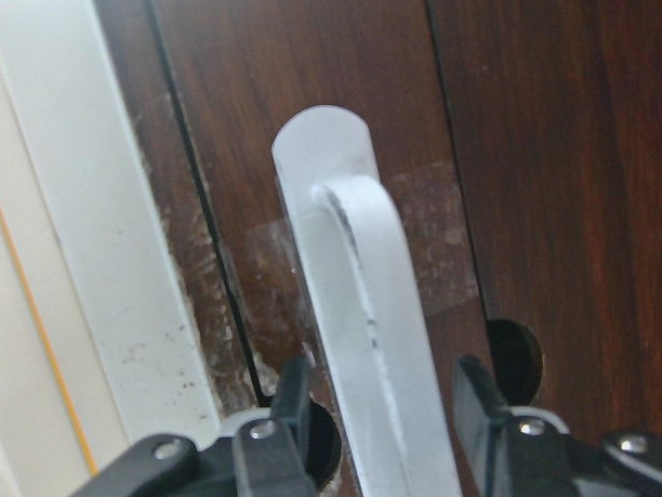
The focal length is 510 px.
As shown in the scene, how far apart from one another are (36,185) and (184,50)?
0.055 m

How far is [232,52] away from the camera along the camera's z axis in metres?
0.143

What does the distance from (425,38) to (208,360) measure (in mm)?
118

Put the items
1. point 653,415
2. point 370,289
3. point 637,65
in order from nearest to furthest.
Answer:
point 370,289 < point 637,65 < point 653,415

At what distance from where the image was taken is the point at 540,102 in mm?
167

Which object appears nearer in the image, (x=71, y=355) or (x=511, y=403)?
(x=71, y=355)

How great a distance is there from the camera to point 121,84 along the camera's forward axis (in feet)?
0.454

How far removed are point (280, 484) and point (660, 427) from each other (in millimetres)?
184

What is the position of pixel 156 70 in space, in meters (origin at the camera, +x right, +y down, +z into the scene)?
(-0.047, -0.048, 0.139)

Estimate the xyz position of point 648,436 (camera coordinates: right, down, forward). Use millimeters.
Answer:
(63, 38, 99)

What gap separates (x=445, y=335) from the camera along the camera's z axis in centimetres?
17.0

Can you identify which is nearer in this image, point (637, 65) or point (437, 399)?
point (437, 399)

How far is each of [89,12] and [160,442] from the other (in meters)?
0.112

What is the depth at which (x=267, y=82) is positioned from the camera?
0.146 meters

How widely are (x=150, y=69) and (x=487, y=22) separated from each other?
0.103 metres

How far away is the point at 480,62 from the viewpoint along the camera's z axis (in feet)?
0.528

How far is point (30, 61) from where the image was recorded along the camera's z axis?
0.136 m

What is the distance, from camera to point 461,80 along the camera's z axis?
6.30 inches

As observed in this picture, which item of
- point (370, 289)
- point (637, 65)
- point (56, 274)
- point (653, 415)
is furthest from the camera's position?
point (653, 415)

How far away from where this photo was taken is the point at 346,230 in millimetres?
125

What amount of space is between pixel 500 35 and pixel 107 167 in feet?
0.415

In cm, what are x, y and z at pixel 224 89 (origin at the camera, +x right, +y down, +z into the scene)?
(-3.0, -4.5, 14.3)

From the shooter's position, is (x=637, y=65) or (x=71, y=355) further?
(x=637, y=65)
